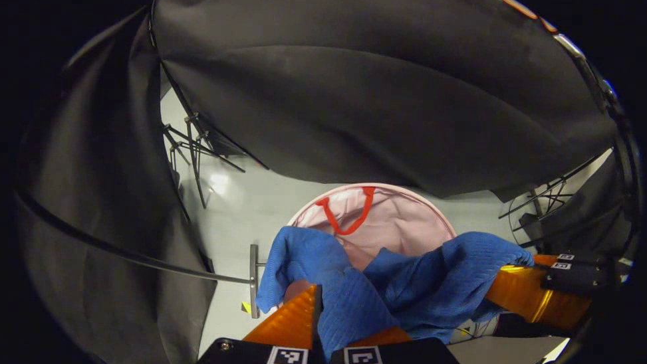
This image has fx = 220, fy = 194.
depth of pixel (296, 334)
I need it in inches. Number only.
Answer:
3.1
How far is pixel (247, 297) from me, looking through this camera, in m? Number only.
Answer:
0.774
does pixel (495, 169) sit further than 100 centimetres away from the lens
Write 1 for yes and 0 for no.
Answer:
0
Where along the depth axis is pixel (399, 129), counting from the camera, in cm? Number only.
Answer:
52.7
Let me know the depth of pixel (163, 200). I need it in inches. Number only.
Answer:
23.0
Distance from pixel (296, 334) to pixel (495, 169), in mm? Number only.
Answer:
725
